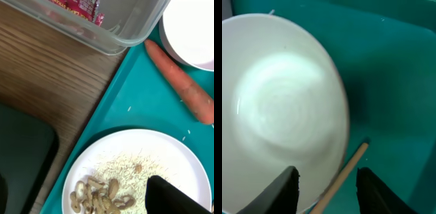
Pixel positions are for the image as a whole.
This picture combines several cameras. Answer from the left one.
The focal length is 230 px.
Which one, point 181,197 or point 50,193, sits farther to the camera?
point 50,193

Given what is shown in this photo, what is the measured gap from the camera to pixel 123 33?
28.9 cm

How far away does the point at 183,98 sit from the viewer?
29.0 cm

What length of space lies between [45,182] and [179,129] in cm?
18.9

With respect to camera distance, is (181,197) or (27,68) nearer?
(181,197)

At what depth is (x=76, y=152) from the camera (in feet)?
0.939

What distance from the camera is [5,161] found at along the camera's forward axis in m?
0.281

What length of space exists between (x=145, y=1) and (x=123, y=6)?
0.027 m

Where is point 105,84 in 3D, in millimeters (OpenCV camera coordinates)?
(-3, -29, 297)

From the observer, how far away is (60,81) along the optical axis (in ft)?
0.948

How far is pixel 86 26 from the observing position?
0.623ft

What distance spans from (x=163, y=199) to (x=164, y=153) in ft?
0.746

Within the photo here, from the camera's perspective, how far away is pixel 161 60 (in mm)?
285

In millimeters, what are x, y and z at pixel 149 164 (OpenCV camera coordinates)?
(53, 73, 302)

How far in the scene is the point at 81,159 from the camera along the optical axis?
11.16 inches

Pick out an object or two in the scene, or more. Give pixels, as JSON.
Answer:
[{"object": "clear tub", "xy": [140, 19]}]

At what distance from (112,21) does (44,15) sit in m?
0.086
